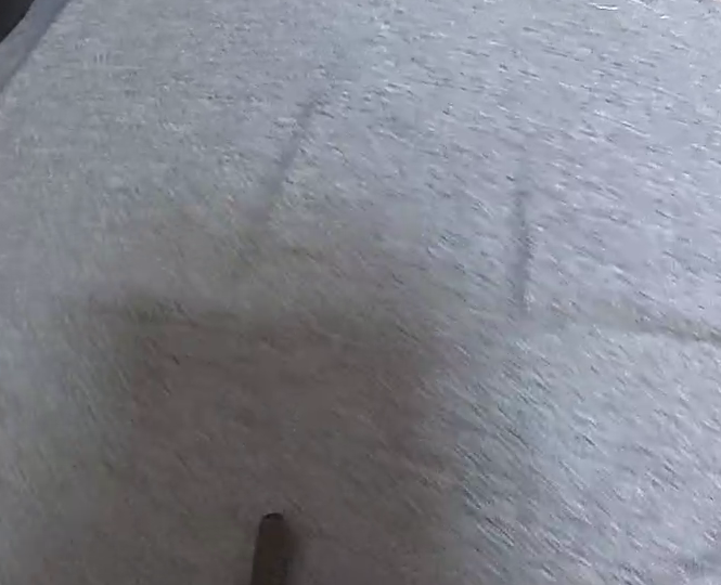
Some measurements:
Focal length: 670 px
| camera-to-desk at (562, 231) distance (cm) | 17 |
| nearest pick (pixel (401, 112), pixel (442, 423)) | pixel (442, 423) |
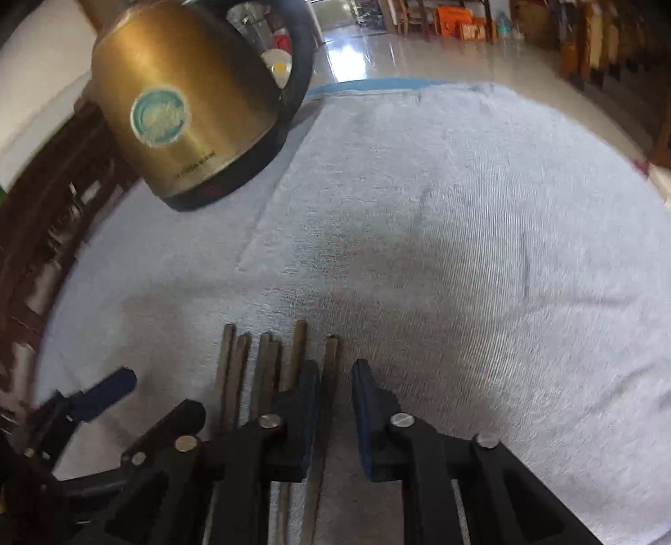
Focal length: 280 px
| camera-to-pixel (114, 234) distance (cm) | 26 |
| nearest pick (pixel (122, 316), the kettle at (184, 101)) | kettle at (184, 101) |
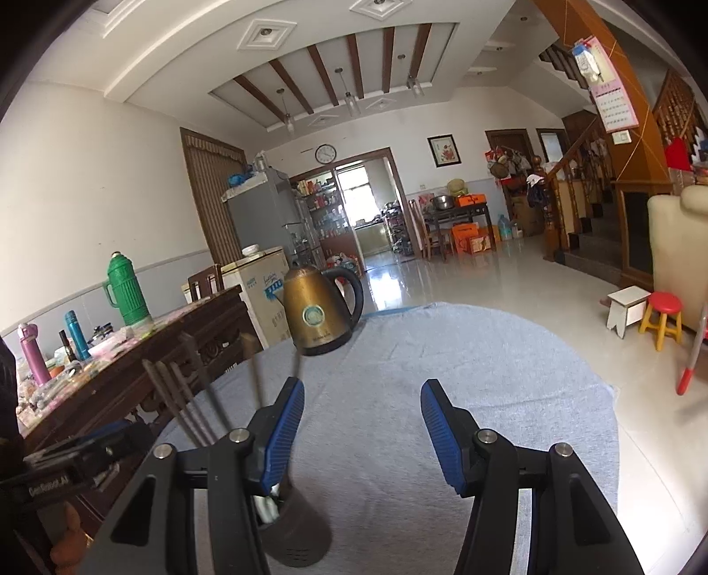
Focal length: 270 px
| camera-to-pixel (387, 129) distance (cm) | 387 |
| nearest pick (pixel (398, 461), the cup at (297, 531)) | cup at (297, 531) |
